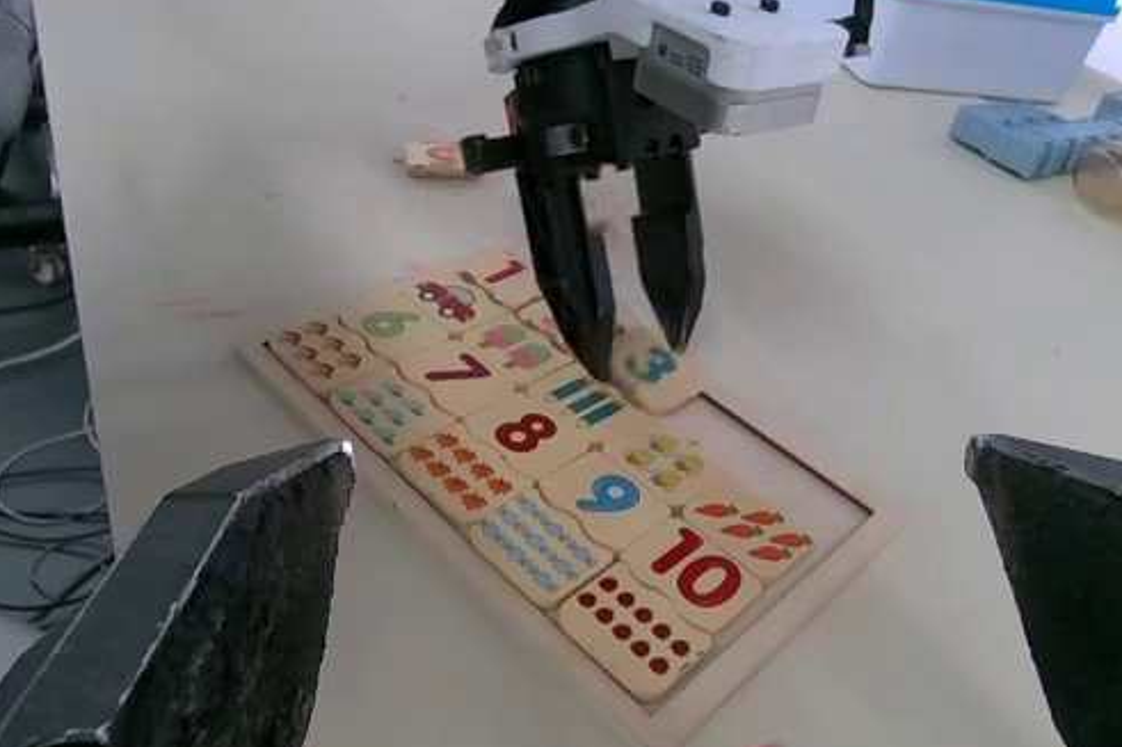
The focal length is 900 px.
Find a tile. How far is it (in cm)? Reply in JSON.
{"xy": [618, 620], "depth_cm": 24.3}
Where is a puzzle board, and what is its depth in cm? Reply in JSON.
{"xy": [654, 551], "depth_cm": 26.3}
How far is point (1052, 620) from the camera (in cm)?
8.6
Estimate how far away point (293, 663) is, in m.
0.083
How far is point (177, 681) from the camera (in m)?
0.061
